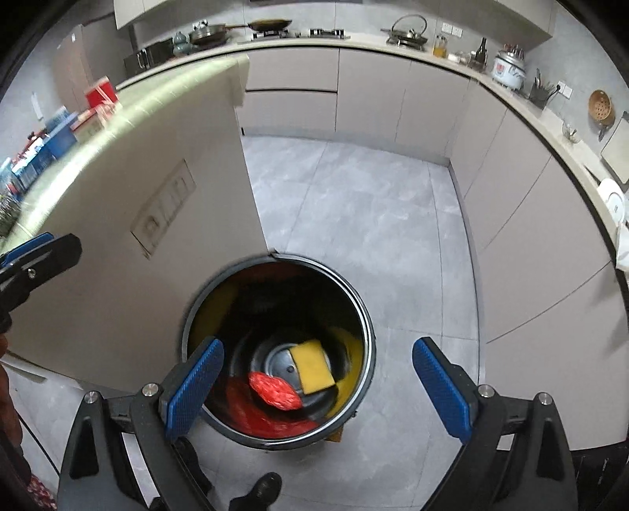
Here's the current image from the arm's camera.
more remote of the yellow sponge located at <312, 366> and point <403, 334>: point <403, 334>
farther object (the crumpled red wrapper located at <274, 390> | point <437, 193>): point <437, 193>
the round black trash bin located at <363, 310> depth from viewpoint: 27.9 centimetres
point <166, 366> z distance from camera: 44.3 centimetres
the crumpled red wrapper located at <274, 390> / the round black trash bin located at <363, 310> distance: 25.4 centimetres
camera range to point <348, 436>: 72.0 centimetres
